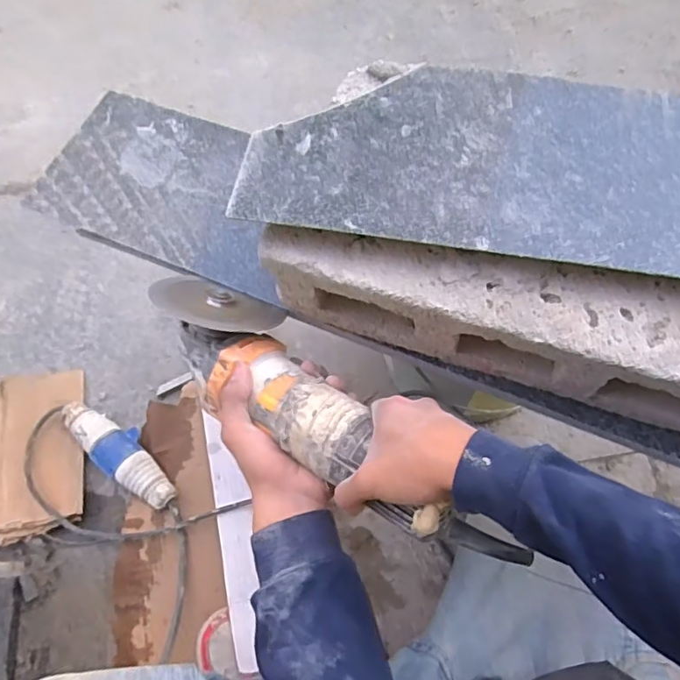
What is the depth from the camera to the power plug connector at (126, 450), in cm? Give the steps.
Opposite edges: (65, 406), (176, 498)
Physical span across the line of sight ≈ 19.5 cm
Span in pixels = √((176 − 65)² + (498 − 406)²) = 144 px
Focal length ≈ 550 px
Distance from the camera = focal length × physical span / span in pixels = 550 × 19.5 / 144 = 74.5 cm
